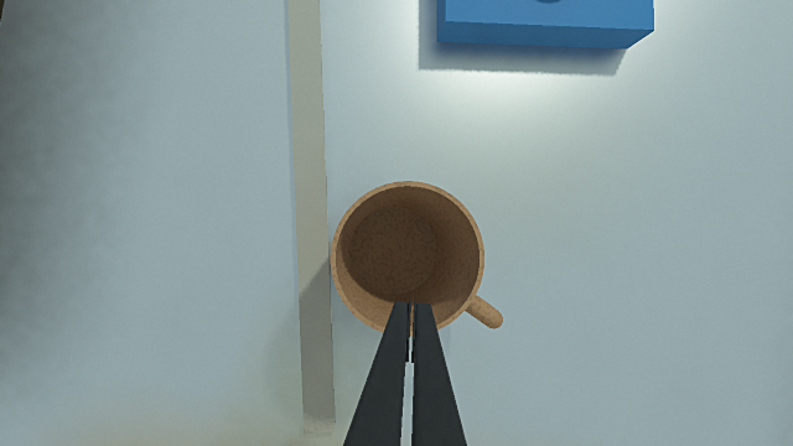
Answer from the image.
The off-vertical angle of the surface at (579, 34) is 1°.
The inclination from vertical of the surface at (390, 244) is 90°.
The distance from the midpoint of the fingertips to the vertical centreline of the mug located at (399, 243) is 0.020 metres.
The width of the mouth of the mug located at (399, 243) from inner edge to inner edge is 0.067 metres.
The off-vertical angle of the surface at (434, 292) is 4°.
